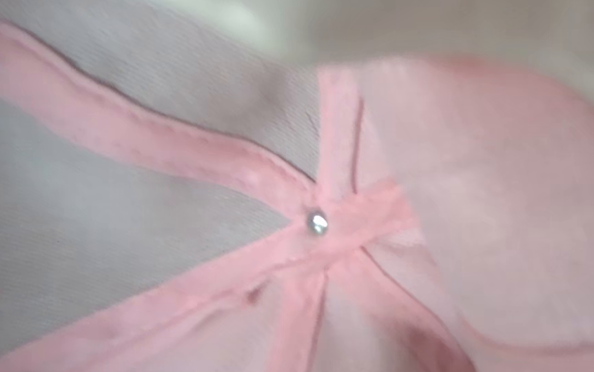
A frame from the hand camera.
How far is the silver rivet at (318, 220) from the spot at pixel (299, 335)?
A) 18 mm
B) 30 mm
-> B
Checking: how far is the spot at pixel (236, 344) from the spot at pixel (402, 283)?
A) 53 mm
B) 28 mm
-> A
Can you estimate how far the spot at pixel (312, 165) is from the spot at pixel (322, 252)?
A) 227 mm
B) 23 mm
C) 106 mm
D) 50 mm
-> B
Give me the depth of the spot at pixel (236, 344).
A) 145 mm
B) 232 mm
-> A
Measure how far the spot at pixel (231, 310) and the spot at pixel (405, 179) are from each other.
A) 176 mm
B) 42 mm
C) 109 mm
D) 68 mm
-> D
